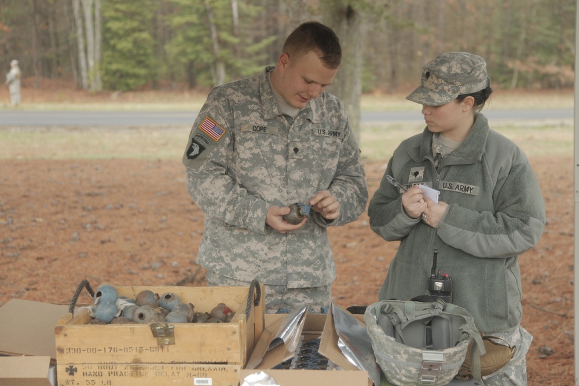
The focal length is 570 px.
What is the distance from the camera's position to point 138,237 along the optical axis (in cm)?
720

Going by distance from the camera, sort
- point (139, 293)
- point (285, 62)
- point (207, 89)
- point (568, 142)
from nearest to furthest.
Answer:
point (139, 293) < point (285, 62) < point (568, 142) < point (207, 89)

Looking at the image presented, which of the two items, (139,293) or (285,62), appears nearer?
(139,293)

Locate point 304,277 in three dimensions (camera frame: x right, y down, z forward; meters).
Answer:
(0.07, 0.39, 2.66)

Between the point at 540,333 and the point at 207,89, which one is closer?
the point at 540,333

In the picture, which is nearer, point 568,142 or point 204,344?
point 204,344

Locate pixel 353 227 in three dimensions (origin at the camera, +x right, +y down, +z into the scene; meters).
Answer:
(0.89, 0.48, 7.95)

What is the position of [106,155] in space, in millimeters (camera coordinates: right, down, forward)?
(-3869, -785, 12117)

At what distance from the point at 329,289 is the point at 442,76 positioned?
1207 mm

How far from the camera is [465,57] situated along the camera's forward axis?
2271mm

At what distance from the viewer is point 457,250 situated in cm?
229

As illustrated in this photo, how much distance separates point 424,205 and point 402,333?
576 mm

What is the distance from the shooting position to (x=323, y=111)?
276 centimetres

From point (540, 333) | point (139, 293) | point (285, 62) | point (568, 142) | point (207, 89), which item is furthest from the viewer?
point (207, 89)

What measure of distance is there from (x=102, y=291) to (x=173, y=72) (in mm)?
25124

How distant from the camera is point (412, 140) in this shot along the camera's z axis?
2516 millimetres

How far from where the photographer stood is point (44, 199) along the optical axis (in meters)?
8.45

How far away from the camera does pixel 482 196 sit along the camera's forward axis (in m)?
2.26

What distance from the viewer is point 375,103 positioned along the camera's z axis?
75.9 feet

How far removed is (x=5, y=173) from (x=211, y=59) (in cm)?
1496

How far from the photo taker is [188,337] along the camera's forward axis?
175 cm

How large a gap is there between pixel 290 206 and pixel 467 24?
2853 centimetres

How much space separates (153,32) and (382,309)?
2577 cm
